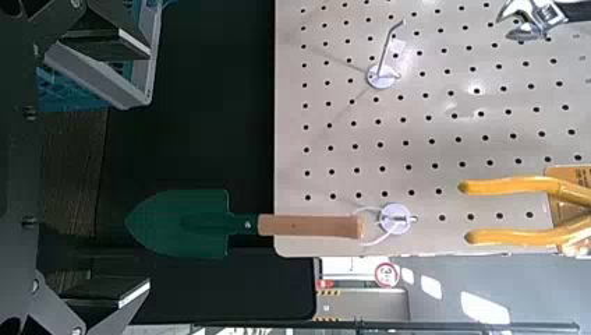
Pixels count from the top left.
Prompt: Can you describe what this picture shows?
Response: A sideways view shows a few hand tools by a board, including one hanging from a hook by a white cord, with dark gripper parts along the left edge.

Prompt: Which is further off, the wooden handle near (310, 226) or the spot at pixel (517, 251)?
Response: The spot at pixel (517, 251).

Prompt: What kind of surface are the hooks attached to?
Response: They are attached to a pale pegboard with rows of small dark holes.

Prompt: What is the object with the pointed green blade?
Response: It is a garden hand trowel.

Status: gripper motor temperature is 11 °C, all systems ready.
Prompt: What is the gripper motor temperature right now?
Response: The gripper motor temperature is 11 °C.

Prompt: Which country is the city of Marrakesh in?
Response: Marrakesh is in Morocco.

